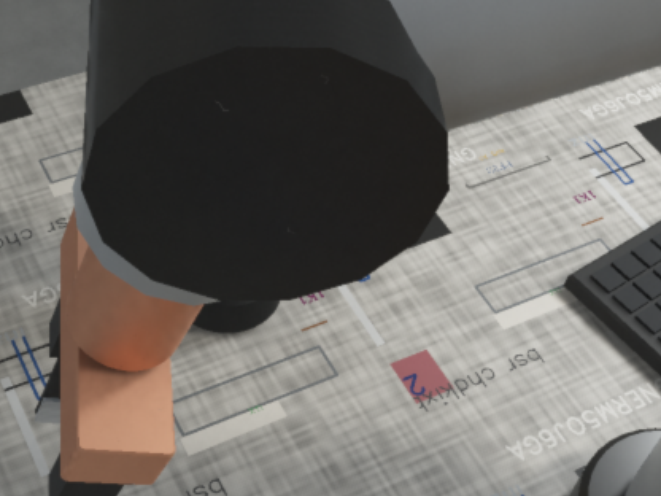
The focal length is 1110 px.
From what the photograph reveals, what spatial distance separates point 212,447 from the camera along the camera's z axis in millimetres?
623

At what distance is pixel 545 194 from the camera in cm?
78.4

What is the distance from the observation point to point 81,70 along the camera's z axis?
171.1cm

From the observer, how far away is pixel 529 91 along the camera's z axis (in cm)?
27.3

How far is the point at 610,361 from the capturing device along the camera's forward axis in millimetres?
695

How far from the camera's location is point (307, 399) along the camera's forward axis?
0.651 m

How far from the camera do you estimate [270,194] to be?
0.848 feet

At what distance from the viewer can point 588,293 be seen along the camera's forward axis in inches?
28.03
